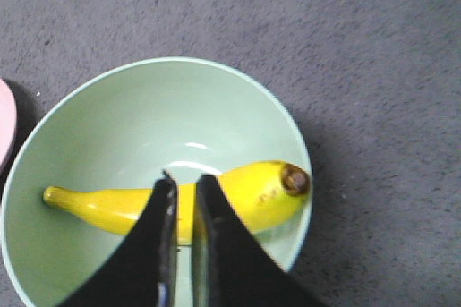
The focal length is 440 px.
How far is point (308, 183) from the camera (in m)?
0.239
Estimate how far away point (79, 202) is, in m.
0.321
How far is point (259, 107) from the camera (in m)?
0.306
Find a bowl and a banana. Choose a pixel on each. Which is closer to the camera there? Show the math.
Bowl: pixel (187, 116), depth ≈ 35.7 cm
Banana: pixel (267, 191), depth ≈ 24.2 cm
Comparison: 24.2 < 35.7
Answer: banana
